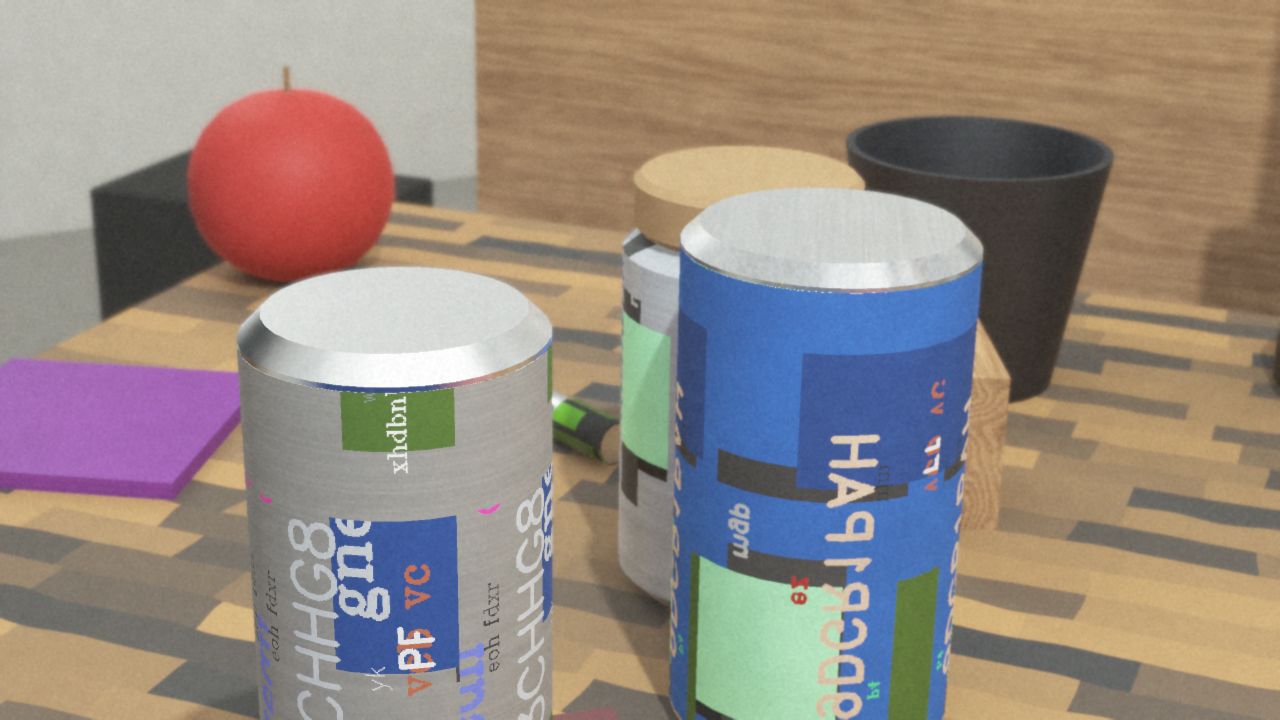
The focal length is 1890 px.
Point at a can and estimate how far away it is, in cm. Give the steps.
Location: (819, 455)
Opposite edges: (675, 451), (965, 459)
Apparent size = √((965 - 675)² + (459 - 451)²) = 290 px
Actual size ≈ 6.4 cm
Distance = focal length · actual size / apparent size = 1890 · 6.4 / 290 = 41.7 cm
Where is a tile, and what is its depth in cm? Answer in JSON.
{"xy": [111, 426], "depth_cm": 59.8}
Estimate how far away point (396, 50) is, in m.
4.036
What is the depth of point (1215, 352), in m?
0.695
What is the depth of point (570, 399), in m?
0.603
